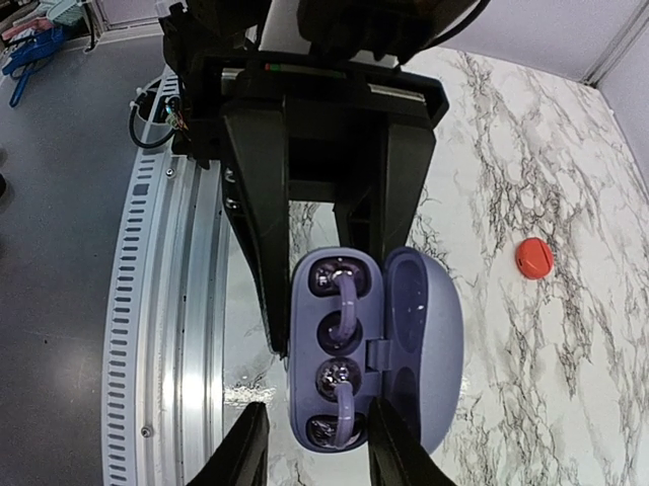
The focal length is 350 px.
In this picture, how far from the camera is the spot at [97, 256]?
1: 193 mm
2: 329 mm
2
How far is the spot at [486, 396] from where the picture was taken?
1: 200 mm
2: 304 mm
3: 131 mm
2
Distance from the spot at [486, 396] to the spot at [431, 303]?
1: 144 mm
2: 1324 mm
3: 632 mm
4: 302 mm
4
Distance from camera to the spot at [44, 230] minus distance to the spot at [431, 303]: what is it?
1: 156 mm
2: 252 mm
2
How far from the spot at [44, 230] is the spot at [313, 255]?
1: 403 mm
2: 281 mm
1
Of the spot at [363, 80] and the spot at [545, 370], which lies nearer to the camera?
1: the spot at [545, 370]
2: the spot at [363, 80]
2
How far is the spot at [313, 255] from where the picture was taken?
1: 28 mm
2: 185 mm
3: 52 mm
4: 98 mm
4
